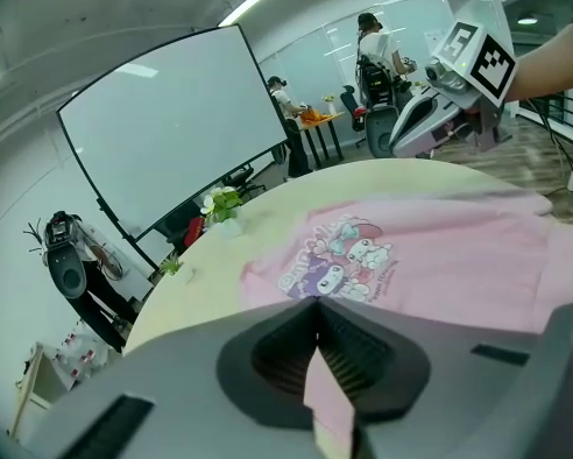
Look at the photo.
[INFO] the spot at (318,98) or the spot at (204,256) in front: spot at (204,256)
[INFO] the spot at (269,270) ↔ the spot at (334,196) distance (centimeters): 25.6
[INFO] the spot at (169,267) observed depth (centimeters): 43.8
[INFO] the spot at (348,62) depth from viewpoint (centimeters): 219.4
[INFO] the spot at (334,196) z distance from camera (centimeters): 44.9
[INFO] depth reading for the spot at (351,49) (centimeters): 201.9
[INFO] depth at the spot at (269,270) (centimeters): 34.4
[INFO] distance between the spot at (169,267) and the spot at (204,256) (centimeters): 10.9
